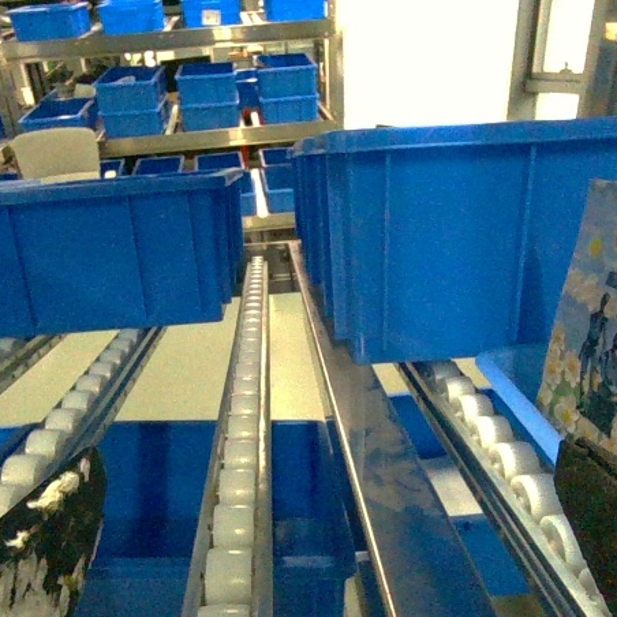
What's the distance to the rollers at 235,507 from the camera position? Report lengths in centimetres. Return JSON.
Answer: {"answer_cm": 31.3}
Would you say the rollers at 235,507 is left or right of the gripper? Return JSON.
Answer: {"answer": "left"}
